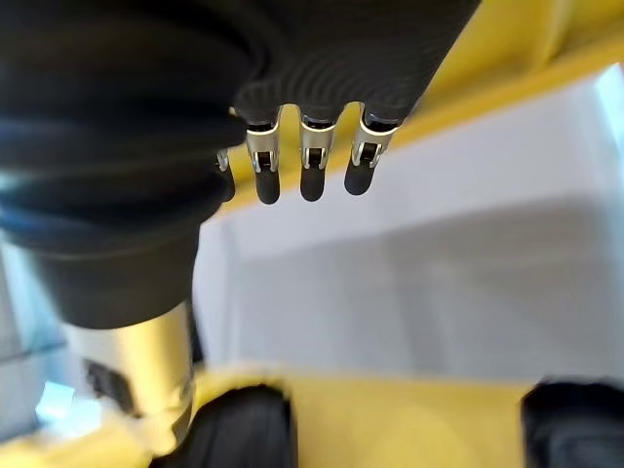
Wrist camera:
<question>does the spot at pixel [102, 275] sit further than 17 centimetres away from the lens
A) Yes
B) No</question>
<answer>B</answer>
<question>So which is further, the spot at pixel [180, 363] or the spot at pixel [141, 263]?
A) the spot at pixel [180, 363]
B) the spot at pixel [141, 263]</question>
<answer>A</answer>
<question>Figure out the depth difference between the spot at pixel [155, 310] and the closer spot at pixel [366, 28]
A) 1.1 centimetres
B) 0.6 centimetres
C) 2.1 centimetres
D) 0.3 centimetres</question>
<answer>C</answer>
